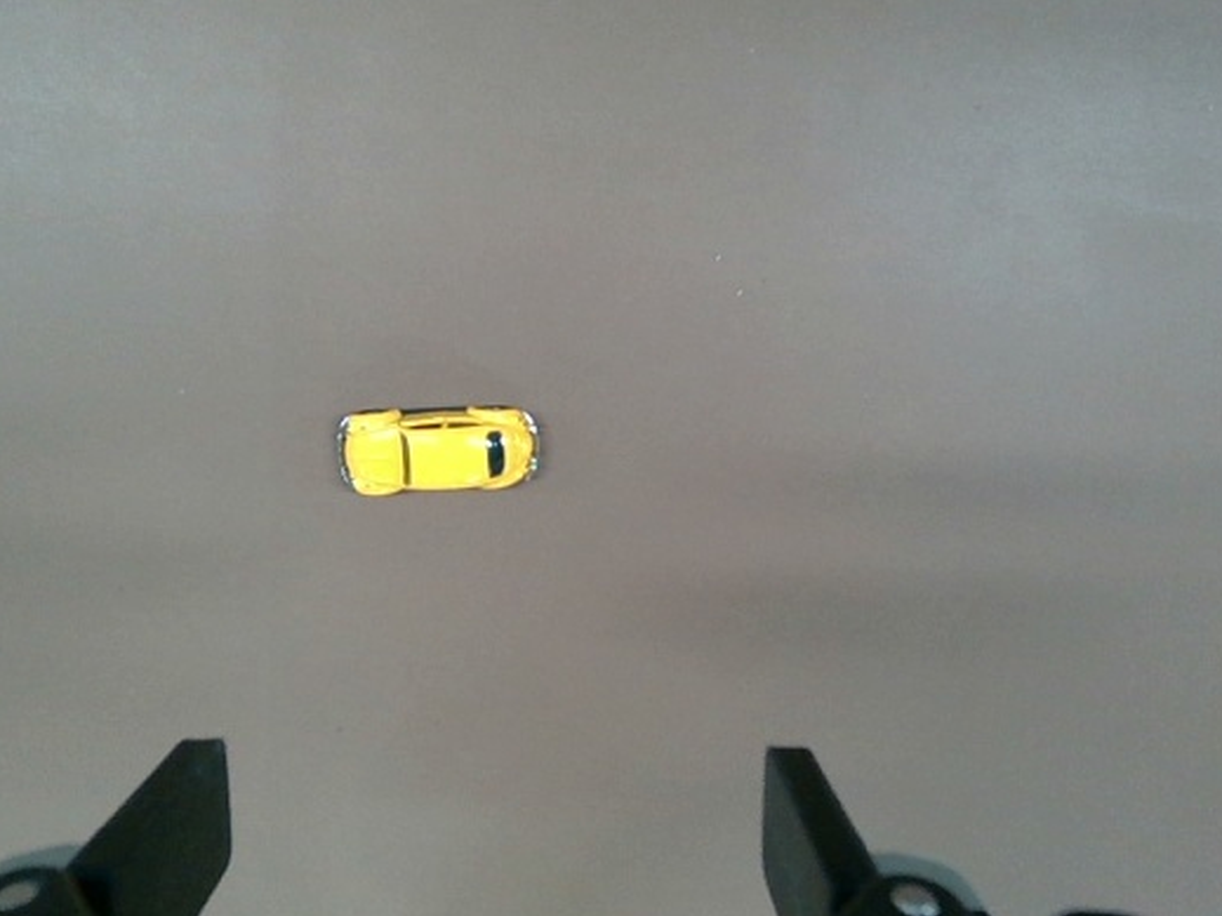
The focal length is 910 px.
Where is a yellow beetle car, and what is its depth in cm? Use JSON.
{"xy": [420, 448], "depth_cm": 49.7}
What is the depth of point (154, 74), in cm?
48.6
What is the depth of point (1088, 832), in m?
0.594
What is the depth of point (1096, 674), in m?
0.572
